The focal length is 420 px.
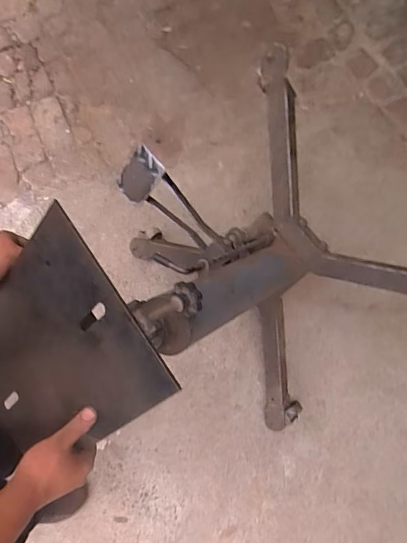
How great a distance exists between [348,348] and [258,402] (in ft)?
1.088

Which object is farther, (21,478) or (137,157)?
(137,157)

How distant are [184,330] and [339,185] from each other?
3.520ft

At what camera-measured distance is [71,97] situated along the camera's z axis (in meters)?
1.810

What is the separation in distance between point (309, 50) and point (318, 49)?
0.034 meters

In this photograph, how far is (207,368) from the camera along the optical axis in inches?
51.47

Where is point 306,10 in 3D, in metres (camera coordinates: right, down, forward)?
(0.348, -0.899, 1.878)

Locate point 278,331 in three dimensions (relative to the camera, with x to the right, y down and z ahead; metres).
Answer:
(0.199, 0.186, 1.191)

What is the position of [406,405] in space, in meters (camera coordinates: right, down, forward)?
(0.596, 0.420, 1.284)

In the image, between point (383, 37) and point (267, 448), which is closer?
point (267, 448)

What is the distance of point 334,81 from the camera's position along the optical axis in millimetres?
1790

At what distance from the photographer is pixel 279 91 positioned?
1145mm

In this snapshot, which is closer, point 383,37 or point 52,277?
point 52,277

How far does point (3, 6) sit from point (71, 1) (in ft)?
0.919

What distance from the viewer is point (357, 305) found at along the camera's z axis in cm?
141.2

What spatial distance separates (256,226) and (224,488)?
28.98 inches

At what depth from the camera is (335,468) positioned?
1.181 m

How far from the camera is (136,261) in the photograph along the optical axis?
1.460 meters

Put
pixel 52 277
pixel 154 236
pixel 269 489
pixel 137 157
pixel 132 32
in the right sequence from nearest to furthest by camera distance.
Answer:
pixel 52 277 < pixel 137 157 < pixel 269 489 < pixel 154 236 < pixel 132 32

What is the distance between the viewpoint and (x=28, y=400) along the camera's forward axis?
57.8cm

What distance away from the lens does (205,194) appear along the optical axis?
1639mm

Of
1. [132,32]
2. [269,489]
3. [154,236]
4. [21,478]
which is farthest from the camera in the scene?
[132,32]

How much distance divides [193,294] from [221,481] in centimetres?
76.2
